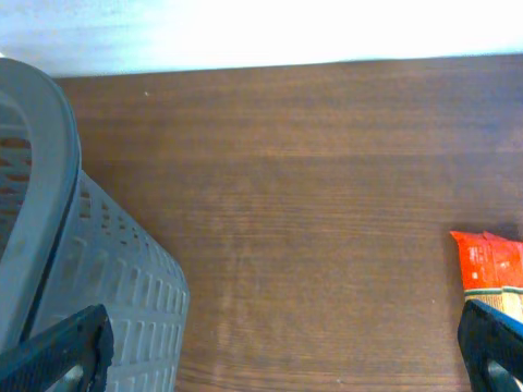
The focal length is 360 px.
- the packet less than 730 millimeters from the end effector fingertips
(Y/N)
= Y
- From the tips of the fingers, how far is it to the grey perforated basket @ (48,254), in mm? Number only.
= 106
